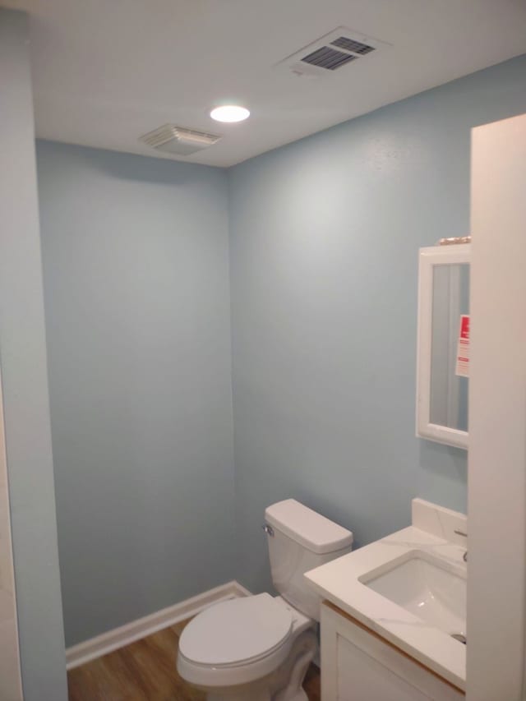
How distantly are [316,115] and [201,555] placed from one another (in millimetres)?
2327

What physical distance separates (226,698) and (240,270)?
1.94 metres

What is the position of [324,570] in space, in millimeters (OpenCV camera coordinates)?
(200, 721, 1670)

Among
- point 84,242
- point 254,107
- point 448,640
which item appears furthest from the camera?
point 84,242

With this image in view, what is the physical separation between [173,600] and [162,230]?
1.99 meters

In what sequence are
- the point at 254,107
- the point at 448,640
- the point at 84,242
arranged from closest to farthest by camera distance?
the point at 448,640
the point at 254,107
the point at 84,242

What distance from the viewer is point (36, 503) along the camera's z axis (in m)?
1.34

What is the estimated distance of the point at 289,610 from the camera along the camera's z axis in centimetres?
217

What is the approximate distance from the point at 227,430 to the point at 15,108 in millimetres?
1996

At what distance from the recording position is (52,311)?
2289 mm

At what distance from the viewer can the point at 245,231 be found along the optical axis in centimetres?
268

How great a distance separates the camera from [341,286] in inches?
84.7

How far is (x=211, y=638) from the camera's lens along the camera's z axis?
6.50 ft

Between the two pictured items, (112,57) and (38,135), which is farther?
(38,135)

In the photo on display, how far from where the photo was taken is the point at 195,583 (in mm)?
2871

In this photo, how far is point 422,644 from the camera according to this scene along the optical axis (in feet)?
4.31

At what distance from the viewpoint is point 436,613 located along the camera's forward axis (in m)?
1.70

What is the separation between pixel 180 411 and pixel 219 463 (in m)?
0.41

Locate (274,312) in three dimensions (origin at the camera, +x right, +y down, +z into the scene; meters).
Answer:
(0.06, -0.19, 2.54)

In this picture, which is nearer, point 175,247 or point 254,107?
point 254,107

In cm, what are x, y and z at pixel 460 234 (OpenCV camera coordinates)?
(66, -39, 171)

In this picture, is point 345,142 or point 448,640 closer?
point 448,640

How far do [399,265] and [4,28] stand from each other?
1401mm
